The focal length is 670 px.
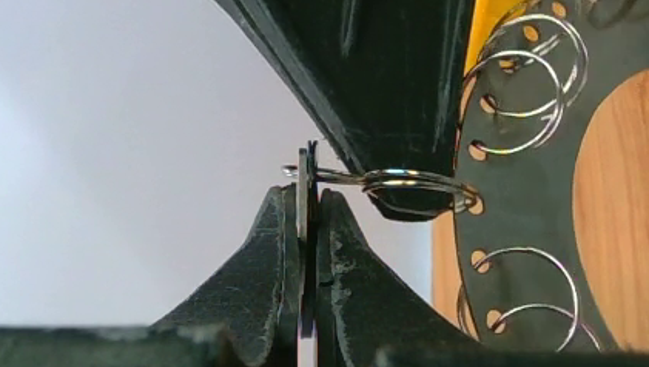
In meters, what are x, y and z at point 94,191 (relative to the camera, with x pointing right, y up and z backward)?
(-0.245, -0.008, -0.709)

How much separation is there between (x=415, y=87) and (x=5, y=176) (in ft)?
2.151

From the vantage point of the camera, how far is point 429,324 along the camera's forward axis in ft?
0.263

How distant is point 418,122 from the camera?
131 millimetres

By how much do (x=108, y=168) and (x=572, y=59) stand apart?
640 mm

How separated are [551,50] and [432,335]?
0.092m

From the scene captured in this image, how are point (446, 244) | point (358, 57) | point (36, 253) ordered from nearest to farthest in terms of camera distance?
point (358, 57) < point (36, 253) < point (446, 244)

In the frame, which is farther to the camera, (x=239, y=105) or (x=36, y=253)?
(x=239, y=105)

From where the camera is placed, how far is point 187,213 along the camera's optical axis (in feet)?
2.407

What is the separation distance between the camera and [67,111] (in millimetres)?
714

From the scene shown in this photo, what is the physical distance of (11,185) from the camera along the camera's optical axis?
68.7cm

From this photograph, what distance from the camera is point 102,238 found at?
705 millimetres

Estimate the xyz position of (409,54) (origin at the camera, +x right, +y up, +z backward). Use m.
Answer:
(0.017, 0.026, -0.132)

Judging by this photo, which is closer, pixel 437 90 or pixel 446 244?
pixel 437 90

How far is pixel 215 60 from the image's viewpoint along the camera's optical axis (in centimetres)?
77.1

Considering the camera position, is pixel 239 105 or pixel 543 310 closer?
pixel 543 310

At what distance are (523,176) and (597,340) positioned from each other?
0.119ft

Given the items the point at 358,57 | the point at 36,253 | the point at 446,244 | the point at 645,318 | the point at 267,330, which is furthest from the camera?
the point at 446,244

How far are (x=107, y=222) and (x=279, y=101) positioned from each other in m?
0.238

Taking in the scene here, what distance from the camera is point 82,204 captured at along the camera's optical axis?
70.4 cm

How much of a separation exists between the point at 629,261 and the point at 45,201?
55.2 cm

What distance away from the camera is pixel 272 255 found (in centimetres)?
10.4

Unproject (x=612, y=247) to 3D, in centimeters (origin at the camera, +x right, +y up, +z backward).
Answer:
(21.1, -4.6, -49.5)
